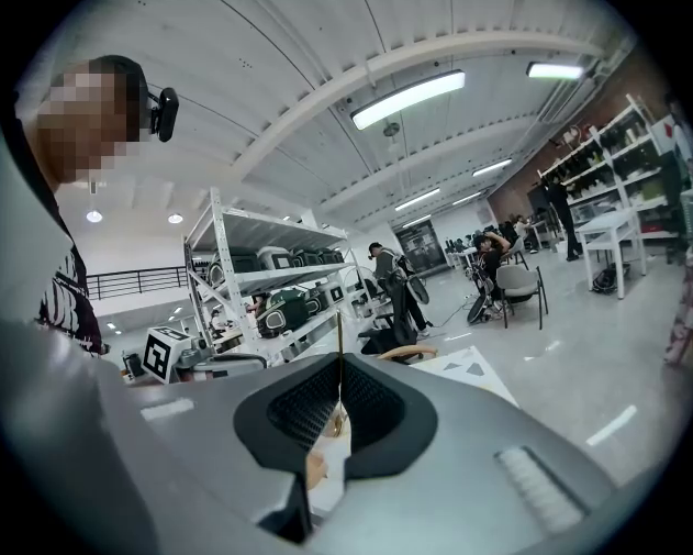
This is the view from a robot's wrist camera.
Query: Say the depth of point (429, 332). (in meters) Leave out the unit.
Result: 2.365
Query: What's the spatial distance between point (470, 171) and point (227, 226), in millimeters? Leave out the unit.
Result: 5487
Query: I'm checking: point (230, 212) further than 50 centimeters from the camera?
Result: Yes
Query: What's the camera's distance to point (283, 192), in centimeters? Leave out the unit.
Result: 228.0
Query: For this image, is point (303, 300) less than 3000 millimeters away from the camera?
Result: Yes
